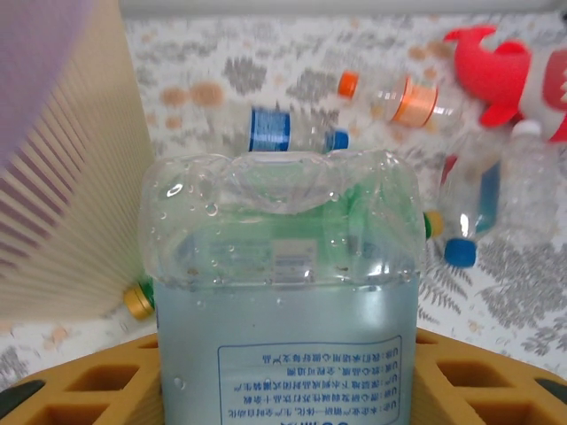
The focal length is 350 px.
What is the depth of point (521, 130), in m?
0.44
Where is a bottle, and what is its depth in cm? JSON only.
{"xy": [406, 101], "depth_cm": 41.0}
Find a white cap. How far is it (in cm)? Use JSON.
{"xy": [528, 126], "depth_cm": 43.3}
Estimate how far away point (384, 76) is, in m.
0.49
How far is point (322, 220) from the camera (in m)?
0.06
